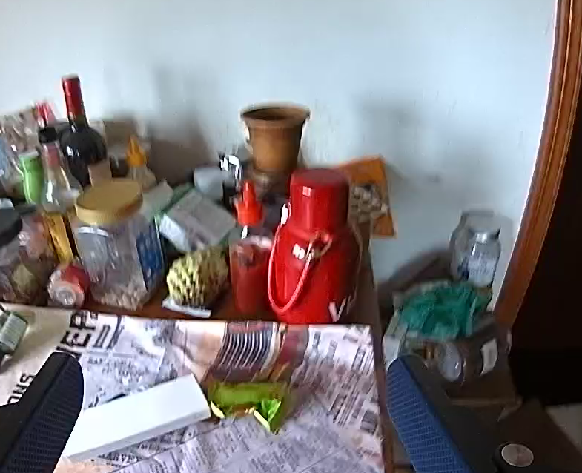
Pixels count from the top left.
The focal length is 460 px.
Operator: If I'm looking through this camera, how far away is the point at 76,271?
(A) 187 cm (B) 59 cm (C) 105 cm (D) 33 cm
Robot: (B) 59 cm
Operator: The point at 456,313 and the point at 446,350: distance?
(A) 7 cm (B) 10 cm
Robot: (A) 7 cm
Operator: I'd like the distance from the camera to the point at 328,460.
(A) 41 cm (B) 13 cm (C) 28 cm (D) 19 cm
Robot: (A) 41 cm
Operator: How far is the point at 344,285 from me, looking through this camera?
(A) 24 cm (B) 50 cm
Robot: (B) 50 cm
Operator: please estimate depth for the point at 194,121
(A) 78 cm (B) 158 cm
Robot: (A) 78 cm
Operator: Now determine: the point at 82,215 or the point at 456,313, which is farther from the camera?
(A) the point at 456,313 (B) the point at 82,215
Robot: (A) the point at 456,313
Operator: distance from the point at 328,460 to the point at 194,121?
(A) 60 cm (B) 32 cm
Robot: (A) 60 cm
Operator: Please verify whether the lens is less than 30 cm from the point at 446,350.
(A) Yes (B) No
Robot: (B) No
